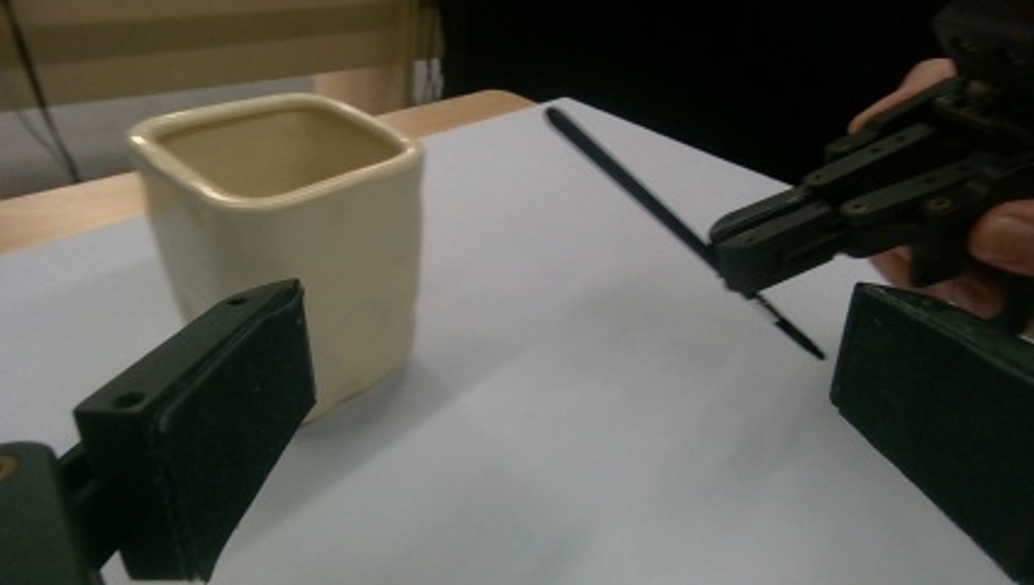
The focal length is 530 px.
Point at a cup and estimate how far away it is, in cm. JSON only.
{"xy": [281, 176], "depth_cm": 23.4}
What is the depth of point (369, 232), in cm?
18.7
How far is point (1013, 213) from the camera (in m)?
0.164
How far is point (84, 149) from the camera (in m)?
1.664
